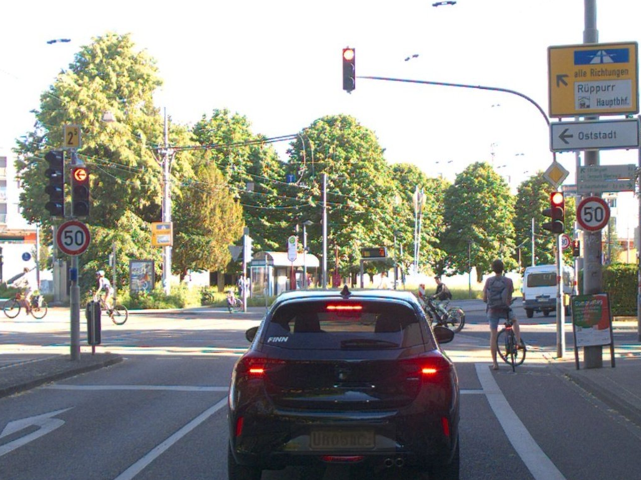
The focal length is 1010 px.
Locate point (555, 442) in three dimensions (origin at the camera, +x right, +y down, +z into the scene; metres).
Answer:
(2.25, 1.86, 9.48)

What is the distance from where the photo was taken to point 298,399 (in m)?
6.89

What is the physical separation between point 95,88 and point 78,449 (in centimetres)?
5110

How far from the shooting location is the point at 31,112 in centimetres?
5822

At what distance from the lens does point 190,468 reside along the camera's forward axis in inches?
322

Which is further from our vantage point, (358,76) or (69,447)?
(358,76)

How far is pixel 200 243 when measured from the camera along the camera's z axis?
206 ft

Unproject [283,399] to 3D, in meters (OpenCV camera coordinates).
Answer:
(-0.25, 1.04, 6.87)

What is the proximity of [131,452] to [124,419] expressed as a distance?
210 cm

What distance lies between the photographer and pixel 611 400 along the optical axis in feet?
41.3

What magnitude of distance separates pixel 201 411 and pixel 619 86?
9599 mm

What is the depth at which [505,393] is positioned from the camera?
13.7m

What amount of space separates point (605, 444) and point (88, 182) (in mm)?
52213

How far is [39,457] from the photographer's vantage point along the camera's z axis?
8.70m

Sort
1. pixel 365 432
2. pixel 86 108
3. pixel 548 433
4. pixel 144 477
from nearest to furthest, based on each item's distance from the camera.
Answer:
pixel 365 432 → pixel 144 477 → pixel 548 433 → pixel 86 108

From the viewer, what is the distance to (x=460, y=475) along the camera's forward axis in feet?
23.4

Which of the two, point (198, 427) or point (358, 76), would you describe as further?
point (358, 76)

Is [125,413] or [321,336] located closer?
[321,336]

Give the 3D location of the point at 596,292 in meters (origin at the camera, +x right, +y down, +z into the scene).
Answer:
(10.40, 1.88, 37.40)

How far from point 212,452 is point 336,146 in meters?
66.7

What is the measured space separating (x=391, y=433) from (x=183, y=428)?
4.28 metres

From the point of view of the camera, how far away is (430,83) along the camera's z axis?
20.8m

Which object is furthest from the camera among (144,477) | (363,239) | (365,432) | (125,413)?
(363,239)
